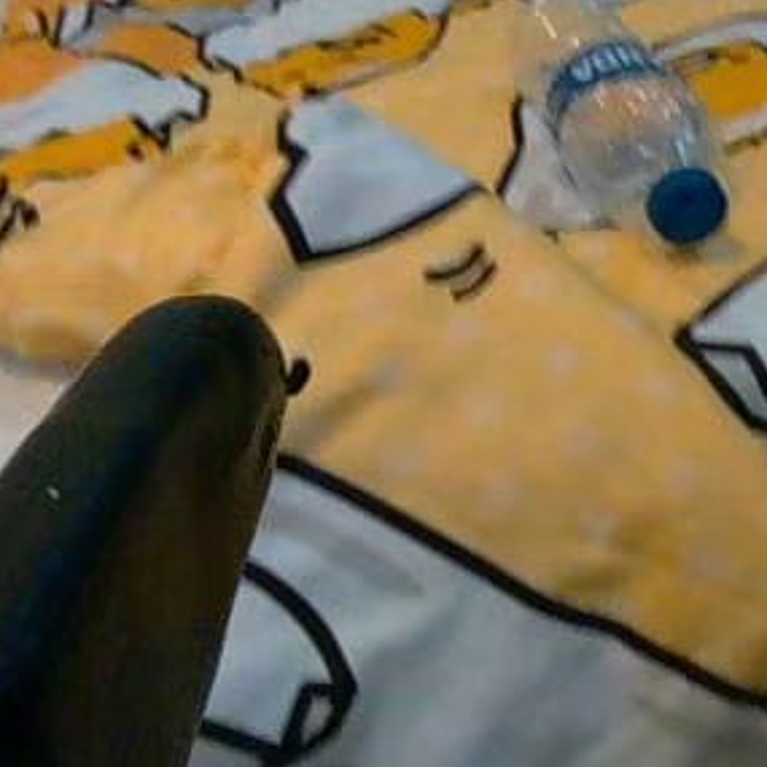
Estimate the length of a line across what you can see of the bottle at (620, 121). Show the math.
Actual size ~ 6.1 cm
Endpoints: (559, 162), (683, 80)
Size in the image = sqrt((683 - 559)**2 + (162 - 80)**2) = 149 px
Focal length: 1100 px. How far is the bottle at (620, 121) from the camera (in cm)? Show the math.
Distance from the camera = focal length * actual size / size in the image = 1100 * 6.1 / 149 = 45.0 cm
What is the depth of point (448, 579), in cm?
31.1
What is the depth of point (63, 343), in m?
0.384
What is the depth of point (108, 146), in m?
0.575
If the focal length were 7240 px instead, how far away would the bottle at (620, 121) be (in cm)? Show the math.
Distance from the camera = focal length * actual size / size in the image = 7240 * 6.1 / 149 = 296.4 cm
